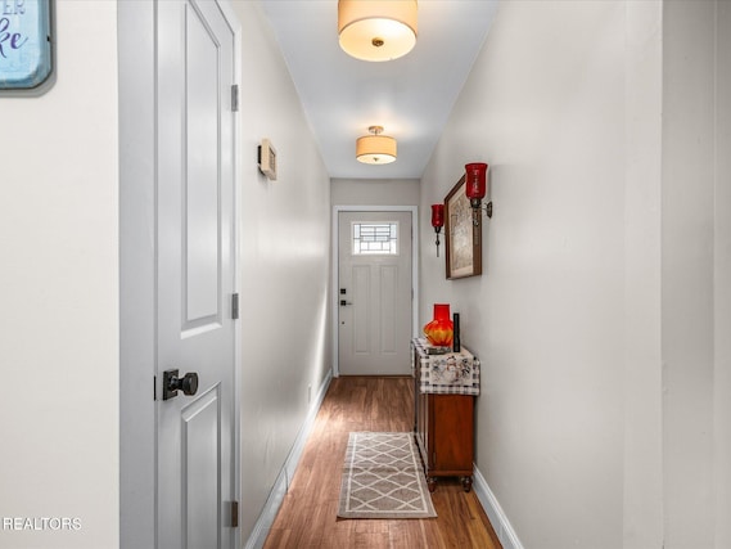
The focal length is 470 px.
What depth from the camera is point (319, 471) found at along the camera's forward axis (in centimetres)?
288

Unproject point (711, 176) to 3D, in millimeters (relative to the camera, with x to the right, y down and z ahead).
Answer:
(663, -187, 886)

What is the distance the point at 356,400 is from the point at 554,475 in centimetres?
323

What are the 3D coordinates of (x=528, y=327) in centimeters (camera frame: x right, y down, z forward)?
(63, 20, 181)

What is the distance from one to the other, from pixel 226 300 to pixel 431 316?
3.45 m

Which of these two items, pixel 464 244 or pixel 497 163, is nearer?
pixel 497 163

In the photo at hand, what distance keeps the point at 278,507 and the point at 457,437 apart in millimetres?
1015

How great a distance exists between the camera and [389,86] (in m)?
3.13

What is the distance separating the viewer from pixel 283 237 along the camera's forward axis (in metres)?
2.71

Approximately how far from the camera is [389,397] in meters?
4.73

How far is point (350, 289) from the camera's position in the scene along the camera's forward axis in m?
5.80

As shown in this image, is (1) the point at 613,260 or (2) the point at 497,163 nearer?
(1) the point at 613,260

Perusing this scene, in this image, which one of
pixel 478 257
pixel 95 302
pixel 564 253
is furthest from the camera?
pixel 478 257

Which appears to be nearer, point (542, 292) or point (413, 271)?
point (542, 292)

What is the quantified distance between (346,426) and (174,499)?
107 inches

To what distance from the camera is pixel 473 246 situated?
2547mm

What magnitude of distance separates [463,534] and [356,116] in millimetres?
2904

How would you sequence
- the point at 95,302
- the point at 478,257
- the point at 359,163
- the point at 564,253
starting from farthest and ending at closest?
1. the point at 359,163
2. the point at 478,257
3. the point at 564,253
4. the point at 95,302

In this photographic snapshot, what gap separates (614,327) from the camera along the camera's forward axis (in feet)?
3.81

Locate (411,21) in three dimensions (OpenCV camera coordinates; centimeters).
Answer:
(19, -105, 195)

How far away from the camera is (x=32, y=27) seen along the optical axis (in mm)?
922

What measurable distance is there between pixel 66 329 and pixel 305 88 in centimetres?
259

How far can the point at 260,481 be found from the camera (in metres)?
2.08
